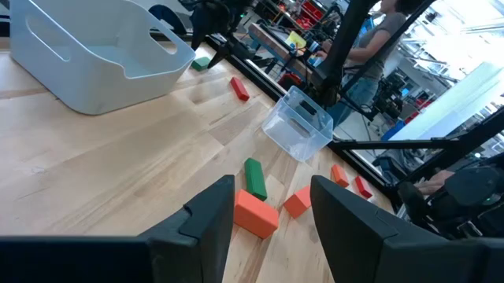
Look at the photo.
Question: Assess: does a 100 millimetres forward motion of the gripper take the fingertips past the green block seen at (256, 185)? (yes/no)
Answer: No.

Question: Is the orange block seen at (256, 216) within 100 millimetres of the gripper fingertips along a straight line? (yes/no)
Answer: No.

